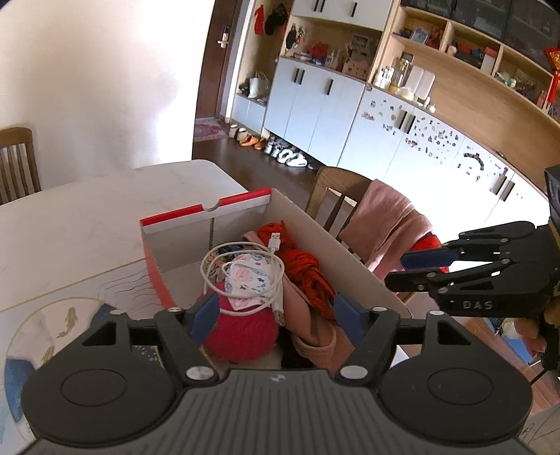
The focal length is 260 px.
depth of the spot at pixel (173, 177) - 55.9 cm
farthest of the spot at pixel (118, 38) and the cardboard box at (308, 224) - The spot at pixel (118, 38)
camera range to the spot at pixel (360, 142) - 189.1 cm
the spot at pixel (360, 142) distance from the cardboard box at (308, 224) - 178.2 cm
far object the spot at pixel (188, 153) vs the spot at pixel (304, 79) - The spot at pixel (304, 79)
the spot at pixel (275, 226) depth value - 37.8 cm
